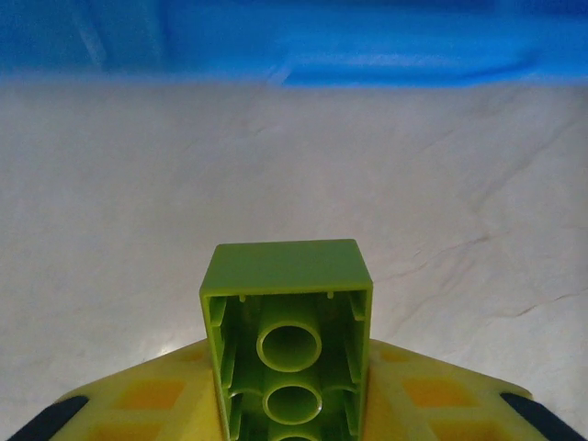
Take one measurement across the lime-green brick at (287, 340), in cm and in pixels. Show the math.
Actual span ≈ 3.2 cm
Edge pixels: (209, 340), (367, 340)
Apparent span = 367 - 209 = 158 px
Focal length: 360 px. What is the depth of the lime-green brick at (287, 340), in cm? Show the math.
Depth = focal length * actual span / apparent span = 360 * 3.2 / 158 = 7.3 cm
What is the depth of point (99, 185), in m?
0.138
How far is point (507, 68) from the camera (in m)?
0.105
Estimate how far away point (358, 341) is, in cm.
7.6
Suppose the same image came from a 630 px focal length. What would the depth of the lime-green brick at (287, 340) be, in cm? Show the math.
Depth = focal length * actual span / apparent span = 630 * 3.2 / 158 = 12.8 cm
